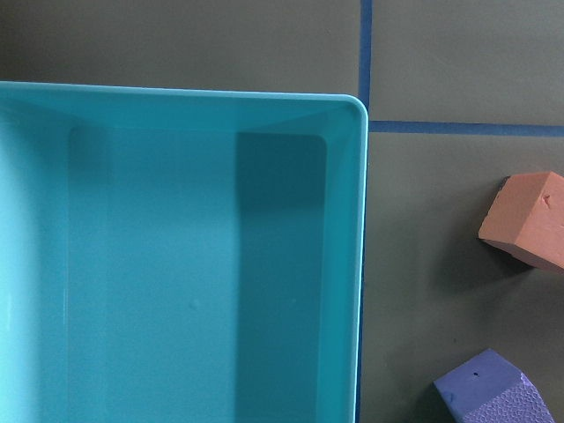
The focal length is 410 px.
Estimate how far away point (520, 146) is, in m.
0.360
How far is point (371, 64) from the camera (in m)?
0.353
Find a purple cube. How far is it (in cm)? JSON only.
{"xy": [486, 389], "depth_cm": 32.7}
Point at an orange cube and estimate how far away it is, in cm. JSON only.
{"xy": [523, 222], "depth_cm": 30.8}
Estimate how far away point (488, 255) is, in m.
0.365
